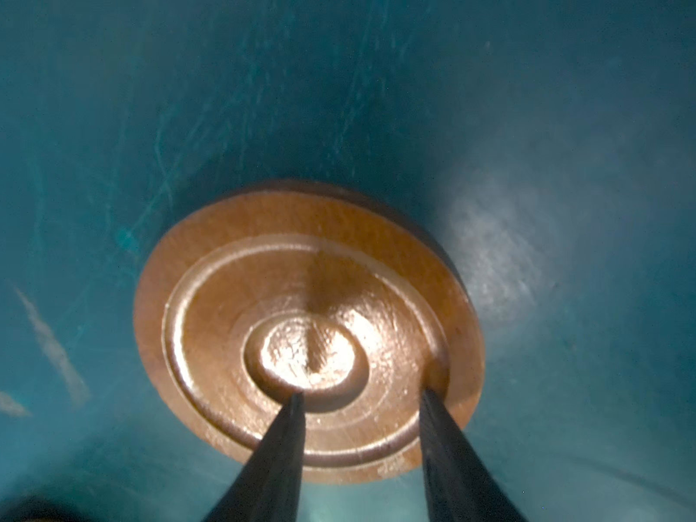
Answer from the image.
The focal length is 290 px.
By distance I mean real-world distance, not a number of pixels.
Q1. What's the length of the vector from the spot at pixel (x=509, y=98) to the spot at pixel (x=292, y=285)? Round it.
A1. Straight line: 7 cm.

Q2. Which is nearer to us in this shot, the spot at pixel (x=199, y=168) or the spot at pixel (x=581, y=464)?
A2. the spot at pixel (x=199, y=168)

Q3. Say how far the spot at pixel (x=310, y=125) is from the spot at pixel (x=27, y=39). Round it.
A3. Around 7 cm, point to point.

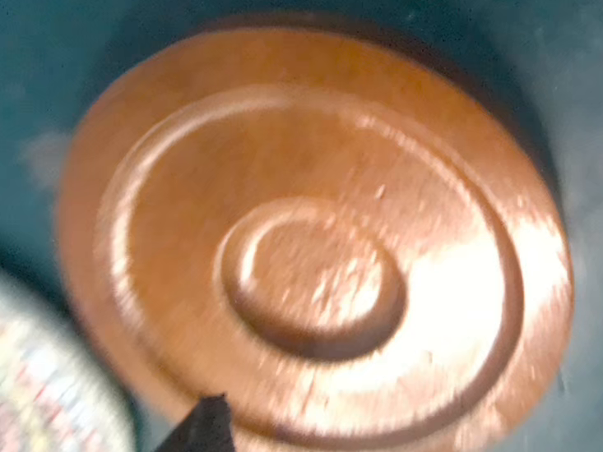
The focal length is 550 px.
Q4. What's the length of the vector from the spot at pixel (x=461, y=417) to the spot at pixel (x=158, y=371)? Round it.
A4. Straight line: 7 cm.

Q5. Which is nearer to us in this shot, the spot at pixel (x=461, y=417) or the spot at pixel (x=596, y=222)?
A5. the spot at pixel (x=596, y=222)

Q6. Say how far the spot at pixel (x=505, y=274) is from the spot at pixel (x=132, y=27). Round it.
A6. Around 9 cm, point to point.

